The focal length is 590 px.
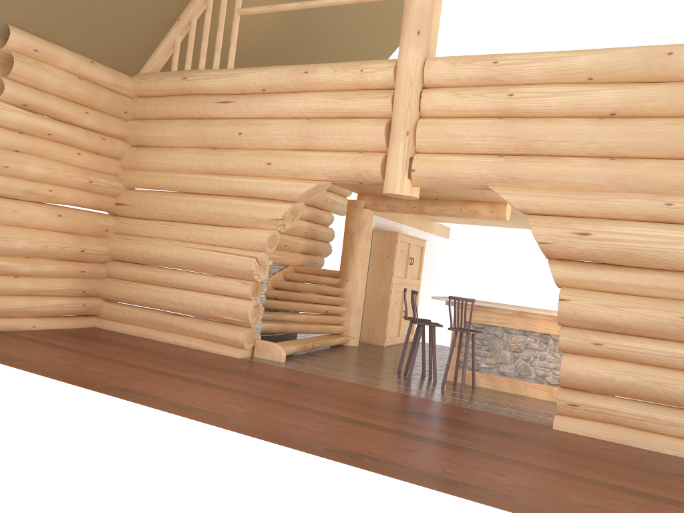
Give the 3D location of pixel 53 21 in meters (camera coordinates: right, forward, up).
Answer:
(-4.26, 8.74, 3.47)

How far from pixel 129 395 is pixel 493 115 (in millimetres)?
5445

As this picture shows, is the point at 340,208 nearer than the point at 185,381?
No

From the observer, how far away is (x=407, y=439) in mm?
5632

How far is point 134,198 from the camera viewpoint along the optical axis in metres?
10.1

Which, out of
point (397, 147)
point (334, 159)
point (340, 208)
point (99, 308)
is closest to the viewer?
point (397, 147)

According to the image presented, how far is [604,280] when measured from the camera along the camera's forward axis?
22.3ft

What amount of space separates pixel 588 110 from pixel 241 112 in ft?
16.7

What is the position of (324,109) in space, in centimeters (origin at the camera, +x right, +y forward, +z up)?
(-25, 862, 214)

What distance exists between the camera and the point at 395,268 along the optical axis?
12.4 m

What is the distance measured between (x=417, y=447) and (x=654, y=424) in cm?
287

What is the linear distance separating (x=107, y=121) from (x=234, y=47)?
97.1 inches

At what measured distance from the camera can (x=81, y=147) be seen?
9.55 meters

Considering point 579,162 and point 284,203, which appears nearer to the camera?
point 579,162

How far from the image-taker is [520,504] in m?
4.29

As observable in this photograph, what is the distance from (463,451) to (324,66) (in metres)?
5.77

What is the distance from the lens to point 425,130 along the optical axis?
25.6ft

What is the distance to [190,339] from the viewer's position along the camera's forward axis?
9328 millimetres

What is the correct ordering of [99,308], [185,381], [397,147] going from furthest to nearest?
[99,308], [397,147], [185,381]

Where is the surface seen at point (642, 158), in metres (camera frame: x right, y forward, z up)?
(3.44, 6.79, 1.12)

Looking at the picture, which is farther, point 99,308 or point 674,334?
point 99,308

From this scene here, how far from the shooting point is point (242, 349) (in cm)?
895

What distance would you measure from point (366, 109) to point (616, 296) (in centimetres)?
408
